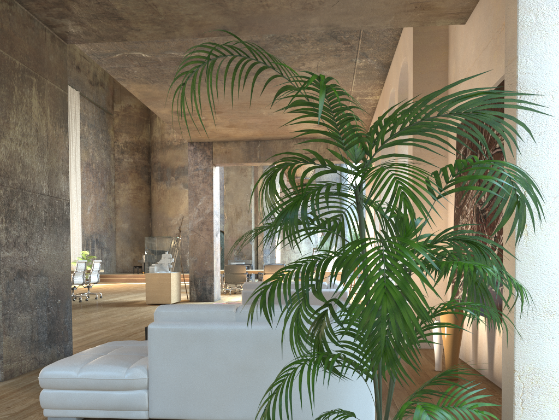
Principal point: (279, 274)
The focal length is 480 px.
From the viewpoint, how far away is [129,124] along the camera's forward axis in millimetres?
26170

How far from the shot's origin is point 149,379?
290cm

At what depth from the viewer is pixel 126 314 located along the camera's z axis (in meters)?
9.04

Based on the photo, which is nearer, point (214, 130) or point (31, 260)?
point (31, 260)

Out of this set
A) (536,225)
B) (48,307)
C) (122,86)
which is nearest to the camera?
(536,225)

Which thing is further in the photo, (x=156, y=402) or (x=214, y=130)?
(x=214, y=130)

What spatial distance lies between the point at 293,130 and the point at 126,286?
11.2 metres

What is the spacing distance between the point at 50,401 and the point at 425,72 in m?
4.86

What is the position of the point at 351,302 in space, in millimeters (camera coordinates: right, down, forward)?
(1698, 641, 11348)

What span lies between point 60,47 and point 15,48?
0.81 m

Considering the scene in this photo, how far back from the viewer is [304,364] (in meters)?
1.61

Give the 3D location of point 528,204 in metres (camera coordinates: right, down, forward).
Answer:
(0.99, -0.28, 1.91)

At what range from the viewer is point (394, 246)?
1957mm

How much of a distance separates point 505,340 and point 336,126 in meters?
1.64

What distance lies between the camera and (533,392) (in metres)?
2.48

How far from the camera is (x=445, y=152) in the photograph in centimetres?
530

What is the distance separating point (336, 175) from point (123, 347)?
49.6ft

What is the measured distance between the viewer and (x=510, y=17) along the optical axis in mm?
2513

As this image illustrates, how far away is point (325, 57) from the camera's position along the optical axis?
6.78 m

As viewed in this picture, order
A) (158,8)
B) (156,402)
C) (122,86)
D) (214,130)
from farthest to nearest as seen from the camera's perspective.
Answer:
1. (122,86)
2. (214,130)
3. (158,8)
4. (156,402)

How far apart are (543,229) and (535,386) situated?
0.81 metres

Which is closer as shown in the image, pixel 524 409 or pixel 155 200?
pixel 524 409

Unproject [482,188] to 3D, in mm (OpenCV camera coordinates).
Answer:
(696, -297, 1646)
